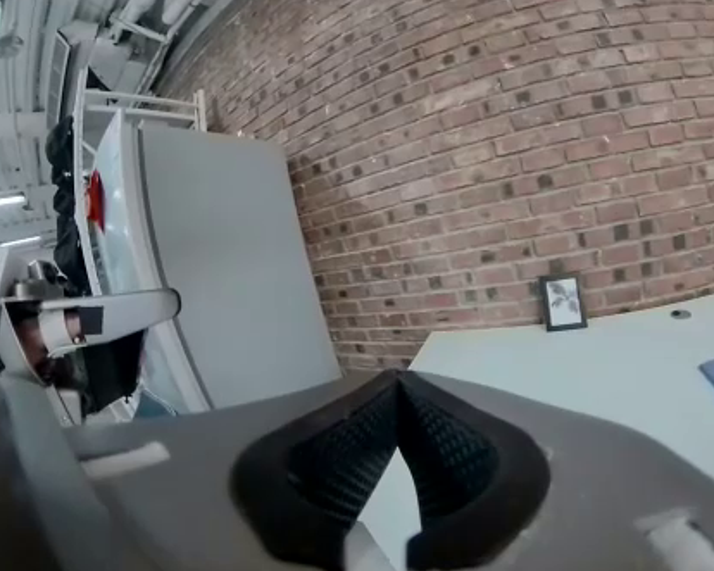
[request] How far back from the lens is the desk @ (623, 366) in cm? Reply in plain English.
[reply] That's 36.2 centimeters.
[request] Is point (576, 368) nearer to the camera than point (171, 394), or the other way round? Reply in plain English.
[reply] Closer: point (576, 368)
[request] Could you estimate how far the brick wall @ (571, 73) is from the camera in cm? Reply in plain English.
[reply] The brick wall @ (571, 73) sits about 38.6 centimeters away.
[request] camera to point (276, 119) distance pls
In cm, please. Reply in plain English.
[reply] Roughly 89.8 centimeters.
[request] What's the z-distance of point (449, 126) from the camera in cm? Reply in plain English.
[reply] Roughly 60.2 centimeters.
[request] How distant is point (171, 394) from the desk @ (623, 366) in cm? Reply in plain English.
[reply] 100.6 centimeters or so.
